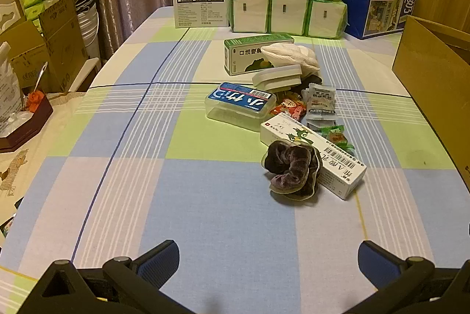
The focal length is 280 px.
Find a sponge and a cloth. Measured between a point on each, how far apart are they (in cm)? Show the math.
Sponge: at (278, 78), depth: about 35.8 cm
Cloth: at (291, 54), depth: about 36.5 cm
Difference in the image plane: about 4.4 cm
Depth difference = 36.5 - 35.8 = 0.7 cm
Straight-line distance = sqrt(difference in the image plane^2 + depth difference^2) = sqrt(4.4^2 + 0.7^2) = 4.5 cm
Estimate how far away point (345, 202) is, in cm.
28.8
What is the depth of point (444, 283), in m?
0.078
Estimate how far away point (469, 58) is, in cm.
46.0
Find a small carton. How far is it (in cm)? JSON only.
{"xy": [247, 49], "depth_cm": 40.7}
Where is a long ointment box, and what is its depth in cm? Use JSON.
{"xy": [332, 155], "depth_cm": 29.3}
